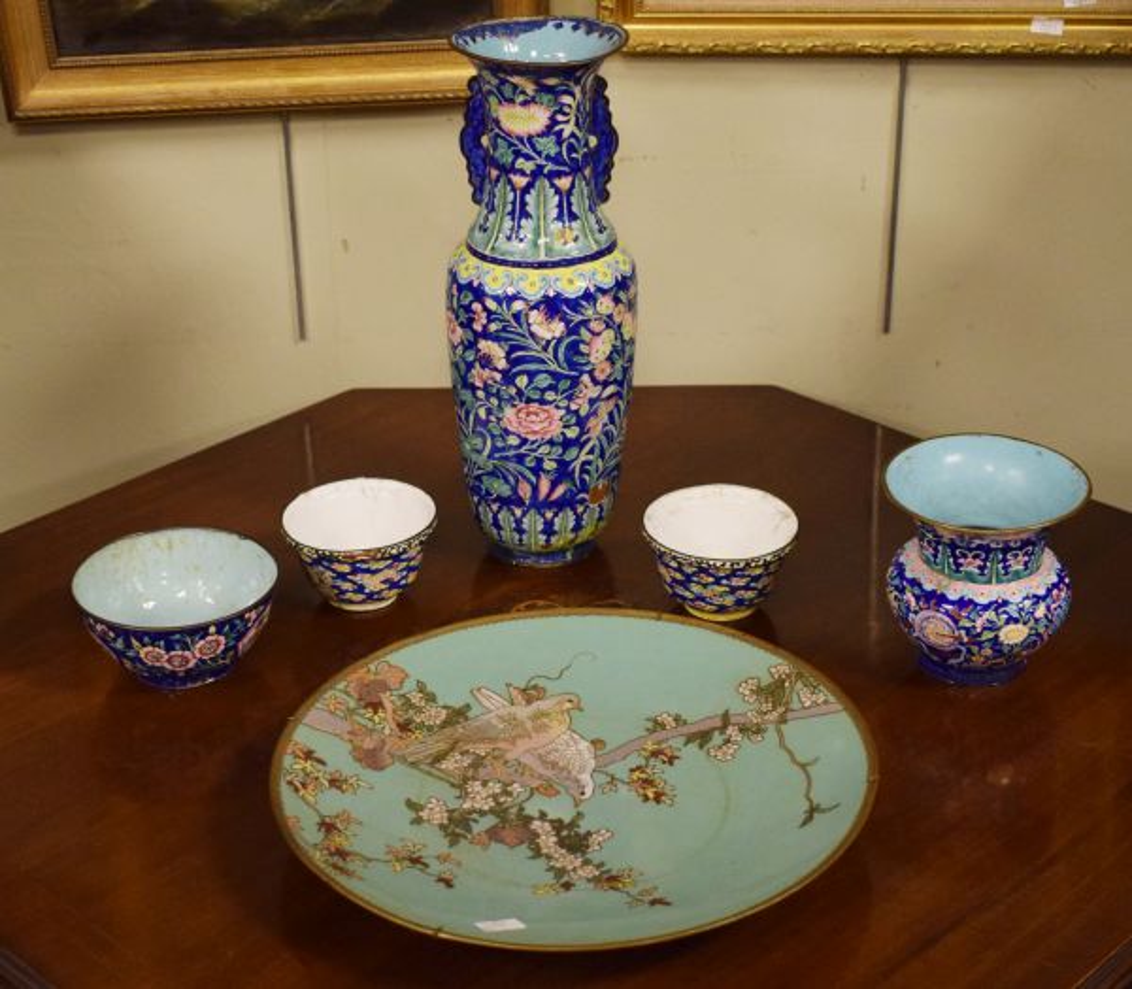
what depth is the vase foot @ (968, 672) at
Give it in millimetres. 1478 mm
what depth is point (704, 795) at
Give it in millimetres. 1397 mm
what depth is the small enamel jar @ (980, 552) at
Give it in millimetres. 1440 mm
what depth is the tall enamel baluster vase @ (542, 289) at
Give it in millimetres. 1519 mm
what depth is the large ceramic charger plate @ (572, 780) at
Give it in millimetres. 1422 mm
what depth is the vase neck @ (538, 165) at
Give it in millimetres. 1514 mm
